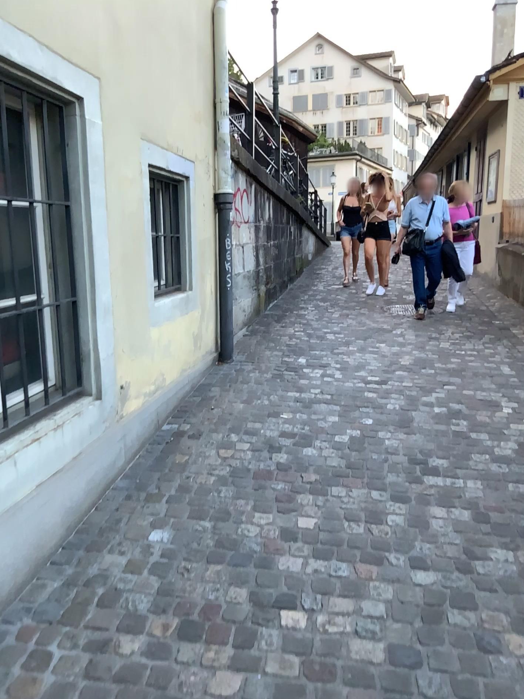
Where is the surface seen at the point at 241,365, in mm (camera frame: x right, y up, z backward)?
(-169, -129, -4811)

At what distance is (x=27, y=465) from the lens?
2181 mm

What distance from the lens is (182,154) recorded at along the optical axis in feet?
12.8

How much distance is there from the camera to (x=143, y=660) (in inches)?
69.9

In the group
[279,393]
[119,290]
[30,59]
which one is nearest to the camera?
[30,59]

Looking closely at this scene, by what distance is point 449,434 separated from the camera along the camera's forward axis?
346 centimetres

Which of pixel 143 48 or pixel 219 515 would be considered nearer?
pixel 219 515

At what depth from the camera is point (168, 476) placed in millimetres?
2928

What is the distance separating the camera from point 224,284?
488 centimetres

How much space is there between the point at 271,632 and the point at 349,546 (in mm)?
571

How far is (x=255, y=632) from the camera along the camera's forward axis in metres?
1.90

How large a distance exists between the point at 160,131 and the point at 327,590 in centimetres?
267

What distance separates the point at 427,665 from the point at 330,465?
4.40 feet

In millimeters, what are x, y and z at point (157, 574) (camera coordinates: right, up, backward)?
(-382, -822, -2181)

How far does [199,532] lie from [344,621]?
2.42 ft

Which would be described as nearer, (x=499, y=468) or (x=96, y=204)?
(x=96, y=204)

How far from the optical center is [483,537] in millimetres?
2425

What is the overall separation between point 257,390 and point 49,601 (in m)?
2.36

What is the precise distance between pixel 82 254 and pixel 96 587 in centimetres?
142

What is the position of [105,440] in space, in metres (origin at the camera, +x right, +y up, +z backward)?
(-0.75, -0.43, -2.83)

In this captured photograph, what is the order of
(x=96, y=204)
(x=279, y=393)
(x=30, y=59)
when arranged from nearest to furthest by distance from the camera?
(x=30, y=59) → (x=96, y=204) → (x=279, y=393)

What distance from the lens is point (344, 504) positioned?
2672mm
